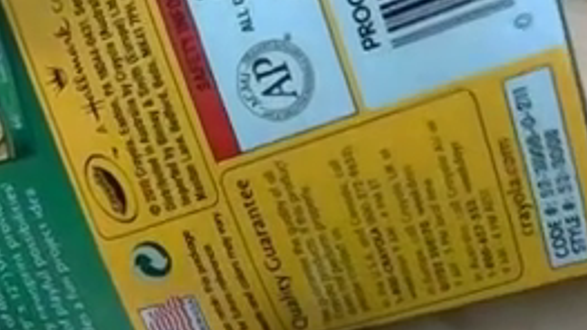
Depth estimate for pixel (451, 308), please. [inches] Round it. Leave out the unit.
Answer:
4
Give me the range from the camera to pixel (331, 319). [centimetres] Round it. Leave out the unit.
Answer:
10
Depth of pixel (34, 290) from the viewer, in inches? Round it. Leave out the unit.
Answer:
4
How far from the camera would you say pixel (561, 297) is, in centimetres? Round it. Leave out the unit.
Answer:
10
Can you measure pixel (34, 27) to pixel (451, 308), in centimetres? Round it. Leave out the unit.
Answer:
6
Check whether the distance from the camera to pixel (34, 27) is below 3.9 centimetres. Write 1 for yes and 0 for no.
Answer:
0
